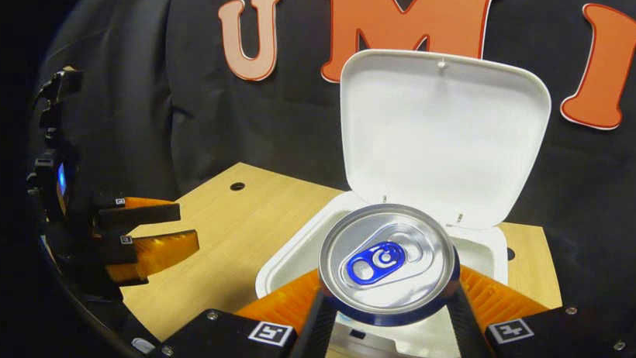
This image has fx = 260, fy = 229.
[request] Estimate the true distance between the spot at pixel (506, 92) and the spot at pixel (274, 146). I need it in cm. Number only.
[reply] 65.2
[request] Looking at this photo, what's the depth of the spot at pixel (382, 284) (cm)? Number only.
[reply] 10.5
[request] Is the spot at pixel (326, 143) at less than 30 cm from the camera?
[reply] nope
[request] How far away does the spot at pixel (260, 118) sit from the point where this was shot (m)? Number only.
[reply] 0.686
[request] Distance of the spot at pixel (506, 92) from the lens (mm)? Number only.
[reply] 135
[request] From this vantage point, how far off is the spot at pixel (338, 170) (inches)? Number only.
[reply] 26.2
